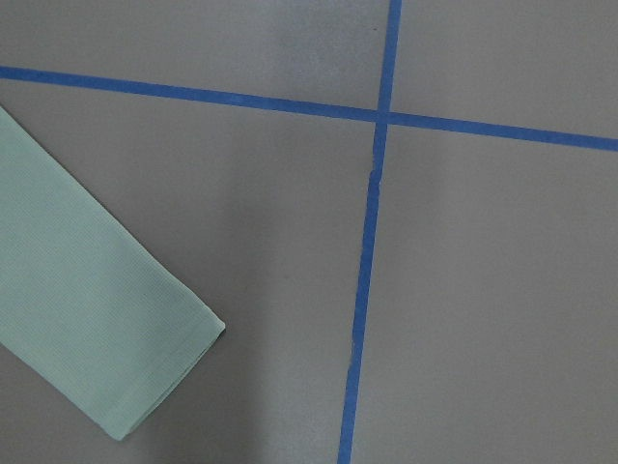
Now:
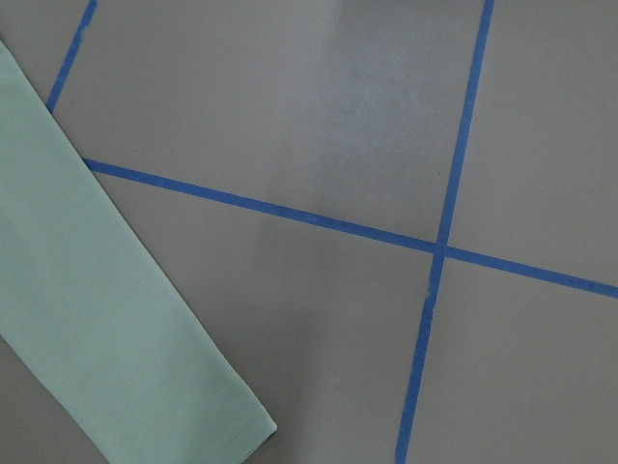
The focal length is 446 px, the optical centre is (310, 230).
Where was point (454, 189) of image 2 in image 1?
[392, 48]
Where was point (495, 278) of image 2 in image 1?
[444, 142]
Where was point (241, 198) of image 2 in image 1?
[153, 85]
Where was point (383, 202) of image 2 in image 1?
[315, 71]
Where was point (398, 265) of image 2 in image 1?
[338, 140]
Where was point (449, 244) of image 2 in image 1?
[391, 109]
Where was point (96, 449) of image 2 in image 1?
[35, 374]
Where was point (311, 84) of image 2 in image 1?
out of view
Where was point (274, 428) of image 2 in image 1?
[223, 327]
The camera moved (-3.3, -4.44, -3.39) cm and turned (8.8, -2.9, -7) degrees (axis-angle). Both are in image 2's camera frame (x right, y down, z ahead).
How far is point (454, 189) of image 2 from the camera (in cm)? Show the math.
Match in image 1: (392, 48)
Lens distortion: small
Without the rotation = (392, 48) rotated by (-8.8, 2.9, 7) degrees = (428, 134)
Parallax in y = 134 - 189 = -55 px
Pixels from centre = 134 - 230 = -96 px
Depth = (focal length * move down - pixels from centre * move ahead) / parallax = (446 * (-4.44) - (-96) * (-3.39)) / (-55) = (-1980.24 - 325.44) / (-55) = -2305.68 / (-55) = 41.9 cm
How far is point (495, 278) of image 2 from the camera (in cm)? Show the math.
Match in image 1: (444, 142)
Lens distortion: small
Without the rotation = (444, 142) rotated by (-8.8, 2.9, 7) degrees = (472, 229)
Parallax in y = 229 - 278 = -49 px
Pixels from centre = 229 - 230 = -1 px
Depth = (focal length * move down - pixels from centre * move ahead) / parallax = (446 * (-4.44) - (-1) * (-3.39)) / (-49) = (-1980.24 - 3.39) / (-49) = -1983.63 / (-49) = 40.5 cm
